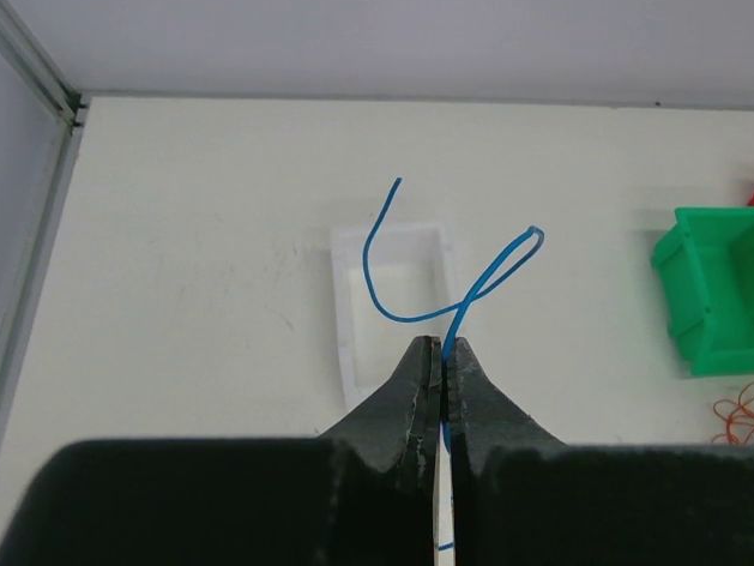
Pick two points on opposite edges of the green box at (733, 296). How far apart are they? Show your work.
Actual span ≈ 18.5 cm
Endpoints: (711, 207), (752, 370)
Span in pixels = √((752 - 711)² + (370 - 207)²) = 168 px
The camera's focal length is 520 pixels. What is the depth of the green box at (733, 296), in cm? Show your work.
Depth = focal length · actual span / span in pixels = 520 · 18.5 / 168 = 57.3 cm
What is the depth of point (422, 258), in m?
0.592
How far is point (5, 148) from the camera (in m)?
0.569
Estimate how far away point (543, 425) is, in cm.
54.3
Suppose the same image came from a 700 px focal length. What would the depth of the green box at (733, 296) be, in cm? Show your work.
Depth = focal length · actual span / span in pixels = 700 · 18.5 / 168 = 77.1 cm
